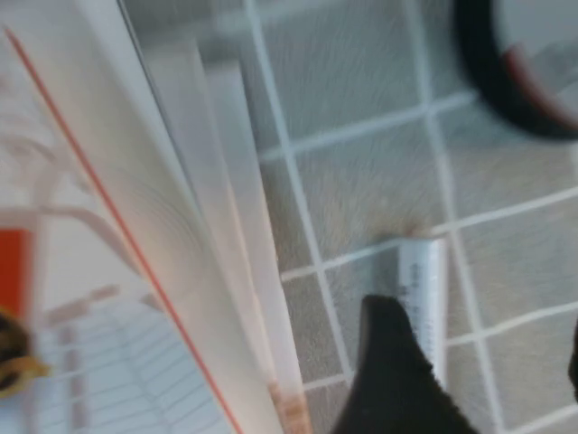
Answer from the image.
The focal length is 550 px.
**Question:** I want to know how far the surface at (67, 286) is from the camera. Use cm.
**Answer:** Approximately 14.8 centimetres.

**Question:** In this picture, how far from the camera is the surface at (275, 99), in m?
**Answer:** About 0.178 metres from the camera.

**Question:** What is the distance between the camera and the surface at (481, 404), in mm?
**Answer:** Close to 201 millimetres.

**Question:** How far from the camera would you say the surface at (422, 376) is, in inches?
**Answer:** About 3.0 inches from the camera.

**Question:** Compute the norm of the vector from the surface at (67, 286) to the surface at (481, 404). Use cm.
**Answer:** The distance is about 14.9 centimetres.

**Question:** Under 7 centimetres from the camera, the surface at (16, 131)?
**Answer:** nope

